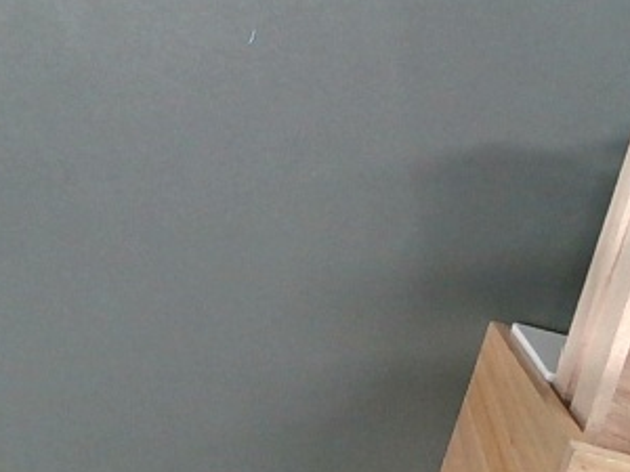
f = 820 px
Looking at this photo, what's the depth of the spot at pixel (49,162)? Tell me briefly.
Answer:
The spot at pixel (49,162) is at a depth of 56.3 centimeters.
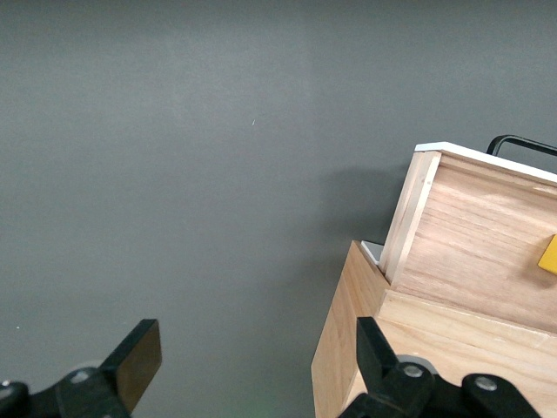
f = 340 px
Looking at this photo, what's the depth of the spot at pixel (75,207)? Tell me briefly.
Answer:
The spot at pixel (75,207) is at a depth of 57.9 centimeters.
